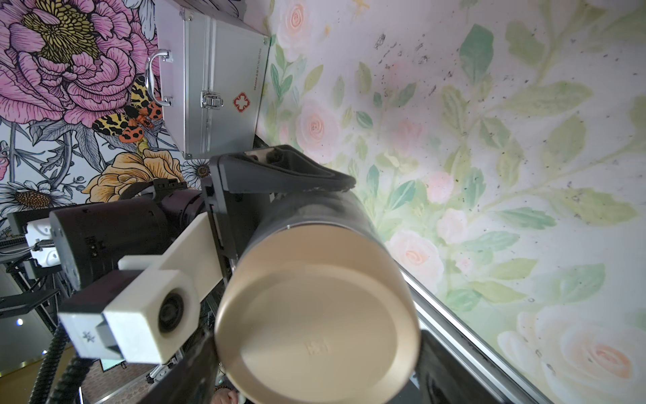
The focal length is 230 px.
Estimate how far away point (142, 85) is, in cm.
50.3
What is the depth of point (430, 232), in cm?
31.4
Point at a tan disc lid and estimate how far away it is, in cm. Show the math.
Pixel: (317, 327)
Endpoints: (217, 314), (416, 314)
Size in the image = 416 - 217 = 199 px
Real size ~ 7.1 cm
Depth = focal length * real size / size in the image = 230 * 7.1 / 199 = 8.2 cm
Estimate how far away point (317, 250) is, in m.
0.081
